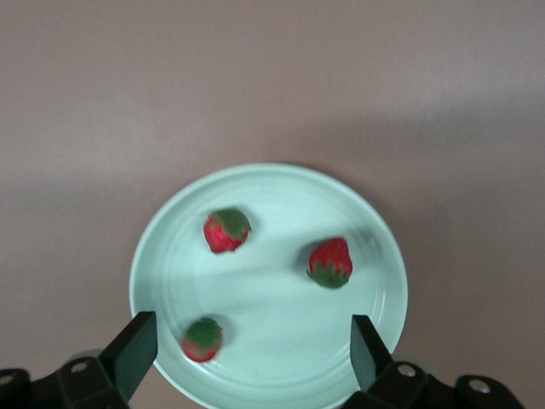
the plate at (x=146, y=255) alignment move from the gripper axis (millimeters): left: 82, up: 22
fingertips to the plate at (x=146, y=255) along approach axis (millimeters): 75
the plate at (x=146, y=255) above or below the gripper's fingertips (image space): above
